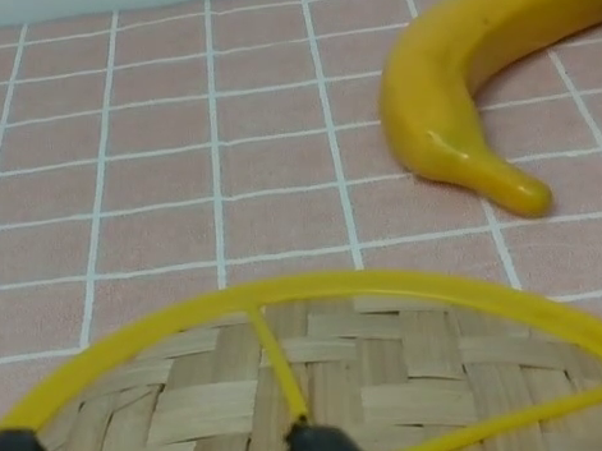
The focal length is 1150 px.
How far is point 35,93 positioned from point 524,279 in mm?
238

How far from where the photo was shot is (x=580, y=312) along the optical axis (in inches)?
14.29

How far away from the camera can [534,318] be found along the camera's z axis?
0.338m

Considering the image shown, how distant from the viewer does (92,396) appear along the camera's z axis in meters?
0.327

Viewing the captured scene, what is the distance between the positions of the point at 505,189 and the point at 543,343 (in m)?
0.085

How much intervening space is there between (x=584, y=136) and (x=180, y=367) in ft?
0.627

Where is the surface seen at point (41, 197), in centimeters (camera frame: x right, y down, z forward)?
(-10.0, -1.1, 43.8)

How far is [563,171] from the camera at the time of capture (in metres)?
0.424

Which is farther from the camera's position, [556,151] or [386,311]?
[556,151]

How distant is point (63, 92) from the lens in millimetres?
503

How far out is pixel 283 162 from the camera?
1.455 ft

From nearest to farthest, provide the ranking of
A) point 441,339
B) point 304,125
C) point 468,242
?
point 441,339 < point 468,242 < point 304,125

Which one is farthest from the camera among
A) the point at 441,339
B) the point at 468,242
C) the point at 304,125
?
the point at 304,125

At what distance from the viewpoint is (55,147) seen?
46.6 centimetres

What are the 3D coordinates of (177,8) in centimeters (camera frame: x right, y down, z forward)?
(-6.0, -10.6, 56.0)

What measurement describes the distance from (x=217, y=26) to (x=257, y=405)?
0.274m

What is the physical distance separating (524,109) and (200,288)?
154mm

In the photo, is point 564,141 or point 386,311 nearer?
point 386,311

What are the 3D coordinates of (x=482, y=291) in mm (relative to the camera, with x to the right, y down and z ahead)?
(52, 20, 349)

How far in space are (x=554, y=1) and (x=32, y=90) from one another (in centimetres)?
22.3

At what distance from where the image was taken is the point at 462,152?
1.337 feet

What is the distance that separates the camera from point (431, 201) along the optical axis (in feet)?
1.365
